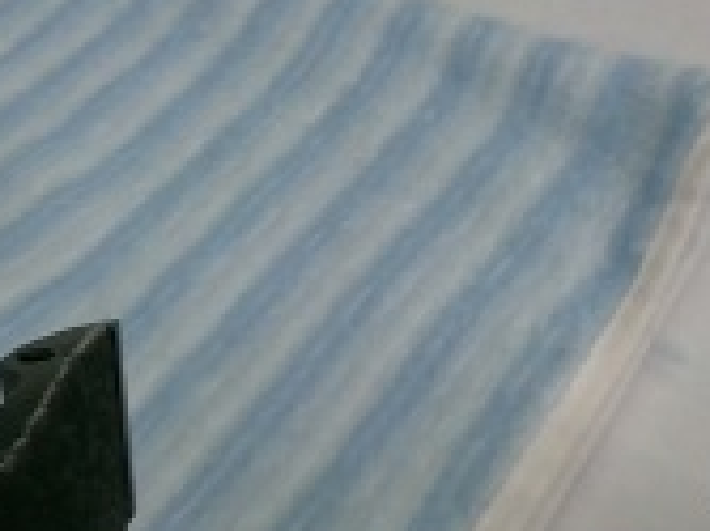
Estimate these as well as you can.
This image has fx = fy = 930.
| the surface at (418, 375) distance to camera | 18.2 cm |
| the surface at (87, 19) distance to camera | 27.1 cm |
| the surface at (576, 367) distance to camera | 18.1 cm |
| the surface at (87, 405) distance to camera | 9.1 cm |
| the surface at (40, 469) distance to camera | 7.9 cm |
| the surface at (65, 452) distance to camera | 8.5 cm |
